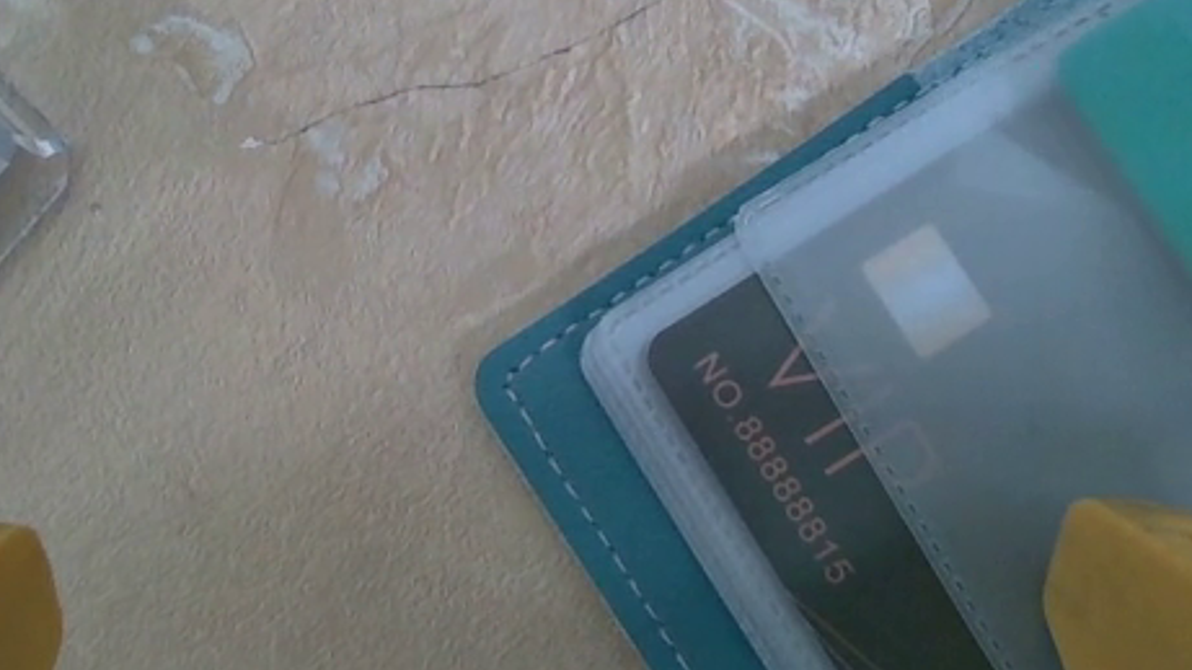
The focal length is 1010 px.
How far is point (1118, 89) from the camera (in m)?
0.10
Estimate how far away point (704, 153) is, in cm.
11.3
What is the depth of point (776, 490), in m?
0.10
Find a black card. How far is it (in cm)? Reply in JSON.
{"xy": [753, 402], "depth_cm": 10.0}
